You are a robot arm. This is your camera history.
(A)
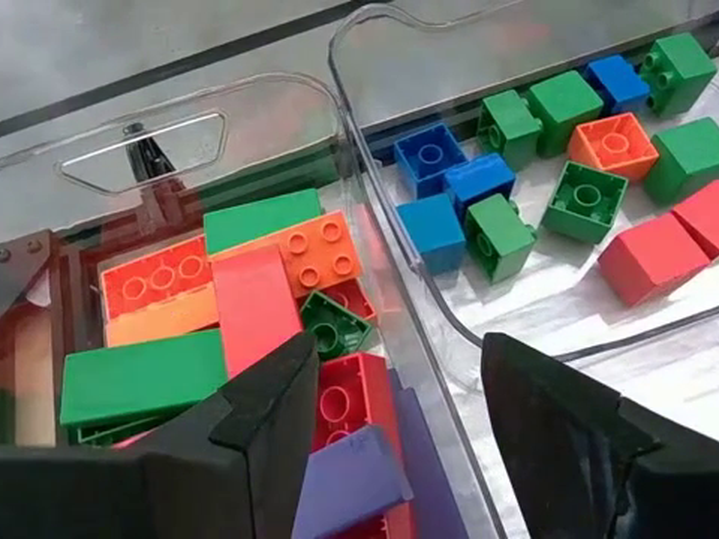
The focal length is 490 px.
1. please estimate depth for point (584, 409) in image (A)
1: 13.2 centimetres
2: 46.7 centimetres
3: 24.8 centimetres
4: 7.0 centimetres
4
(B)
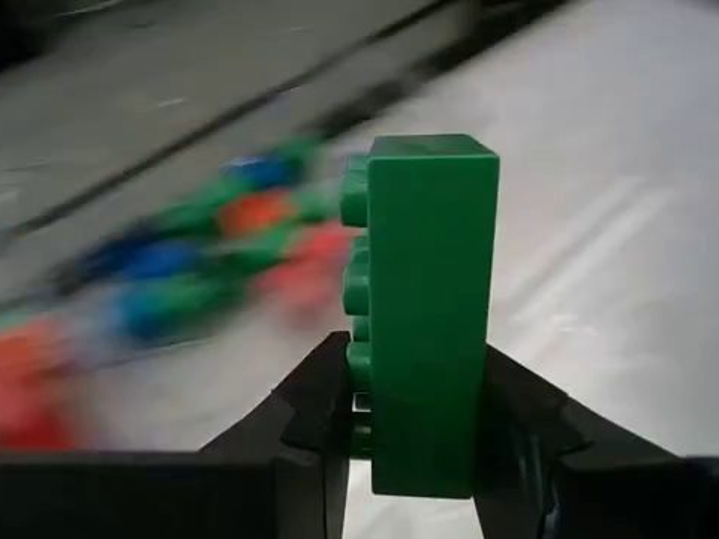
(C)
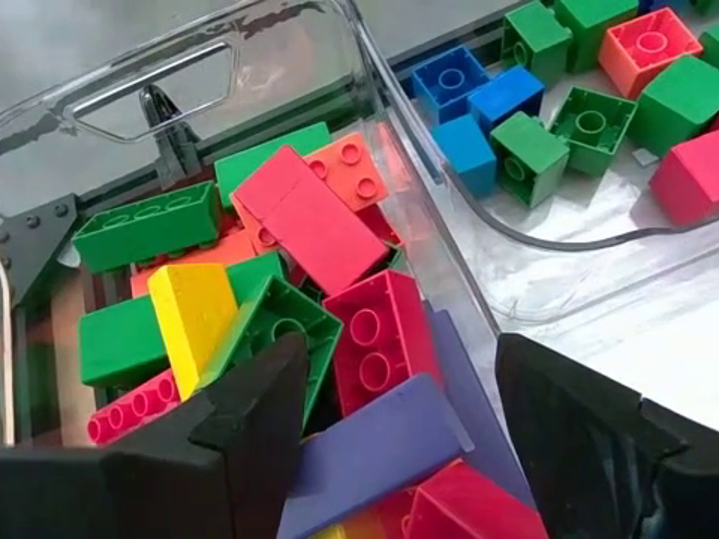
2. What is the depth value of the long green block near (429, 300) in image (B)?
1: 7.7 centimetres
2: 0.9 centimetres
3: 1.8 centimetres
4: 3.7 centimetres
1
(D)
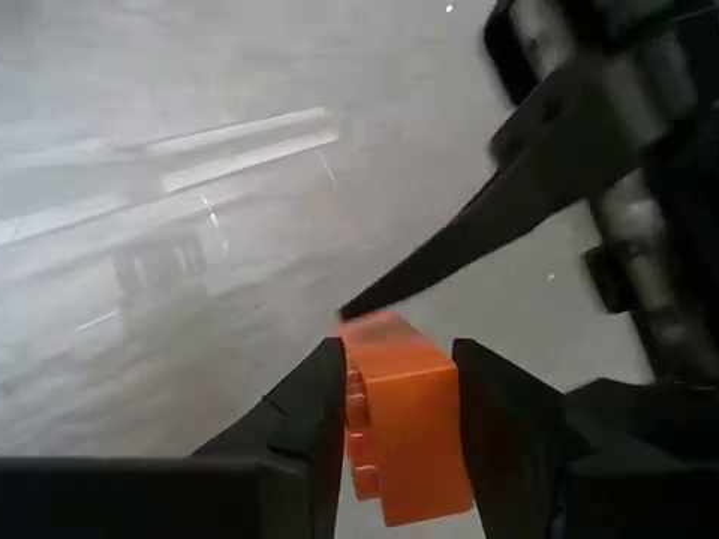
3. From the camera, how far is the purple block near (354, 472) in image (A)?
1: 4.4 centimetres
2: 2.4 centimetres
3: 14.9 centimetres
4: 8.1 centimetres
3
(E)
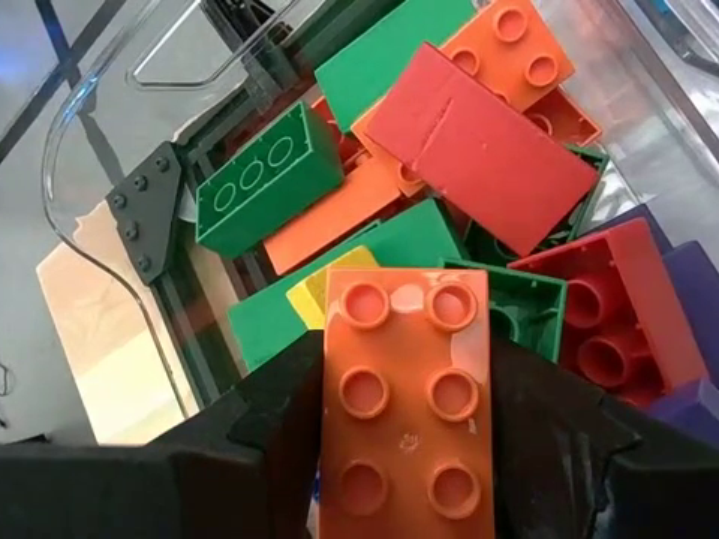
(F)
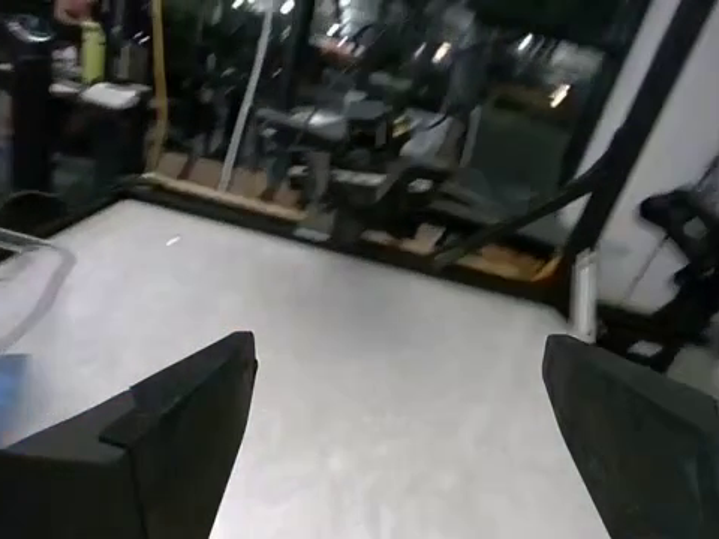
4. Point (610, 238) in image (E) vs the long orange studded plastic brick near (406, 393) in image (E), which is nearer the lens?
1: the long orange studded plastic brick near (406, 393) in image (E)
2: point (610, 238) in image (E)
1
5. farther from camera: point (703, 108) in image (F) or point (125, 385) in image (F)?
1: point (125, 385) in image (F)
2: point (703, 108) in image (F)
2
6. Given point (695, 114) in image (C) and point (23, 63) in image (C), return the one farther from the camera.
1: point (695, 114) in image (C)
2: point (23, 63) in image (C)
2
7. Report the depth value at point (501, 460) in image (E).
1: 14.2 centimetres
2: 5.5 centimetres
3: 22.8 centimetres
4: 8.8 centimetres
4
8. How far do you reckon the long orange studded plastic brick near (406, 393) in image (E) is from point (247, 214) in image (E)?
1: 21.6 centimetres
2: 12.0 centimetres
2
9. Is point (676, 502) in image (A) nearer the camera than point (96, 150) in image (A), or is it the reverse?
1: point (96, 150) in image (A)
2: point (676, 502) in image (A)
2
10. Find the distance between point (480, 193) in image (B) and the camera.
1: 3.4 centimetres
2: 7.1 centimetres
2
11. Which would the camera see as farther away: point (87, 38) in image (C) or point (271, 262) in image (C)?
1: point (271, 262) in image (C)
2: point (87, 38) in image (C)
2
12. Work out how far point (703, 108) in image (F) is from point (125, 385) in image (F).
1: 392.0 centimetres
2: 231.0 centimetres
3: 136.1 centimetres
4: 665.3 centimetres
2
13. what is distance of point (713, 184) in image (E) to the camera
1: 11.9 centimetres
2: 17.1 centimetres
2
